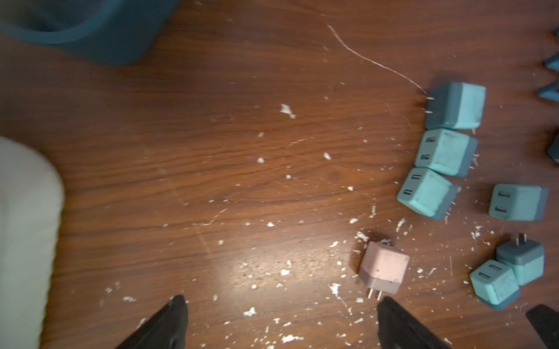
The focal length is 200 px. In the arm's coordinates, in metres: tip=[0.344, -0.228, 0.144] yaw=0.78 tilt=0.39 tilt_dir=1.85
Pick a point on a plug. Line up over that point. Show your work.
Plug: at (385, 261)
Spot straight below the gripper: (258, 216)
Error right in the image: about 0.138 m
Error up in the image: about -0.049 m
Image right, in the arm's axes = (cos(yaw), sin(yaw)) = (cos(0.78), sin(0.78)) = (0.711, 0.703)
Image up, in the arm's axes = (-sin(yaw), cos(yaw)) = (-0.703, 0.711)
Move = error right * image right + error up * image up = 0.138 * (0.711, 0.703) + (-0.049) * (-0.703, 0.711) = (0.133, 0.062) m
Goal = tip + move = (0.344, -0.228) + (0.133, 0.062) = (0.477, -0.166) m
Length of the move = sqrt(0.133^2 + 0.062^2) = 0.147 m
Lined up to begin with (within 0.02 m)? 0.147 >= 0.02, so no
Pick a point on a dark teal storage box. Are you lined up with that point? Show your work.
Dark teal storage box: at (107, 30)
Spot straight below the gripper: (258, 216)
Error right in the image: about -0.093 m
Error up in the image: about 0.132 m
Image right, in the arm's axes = (cos(yaw), sin(yaw)) = (cos(0.78), sin(0.78)) = (0.711, 0.703)
Image up, in the arm's axes = (-sin(yaw), cos(yaw)) = (-0.703, 0.711)
Move = error right * image right + error up * image up = -0.093 * (0.711, 0.703) + 0.132 * (-0.703, 0.711) = (-0.159, 0.028) m
Goal = tip + move = (0.344, -0.228) + (-0.159, 0.028) = (0.185, -0.200) m
Length of the move = sqrt((-0.159)^2 + 0.028^2) = 0.161 m
Lined up (within 0.02 m)? 0.161 >= 0.02, so no
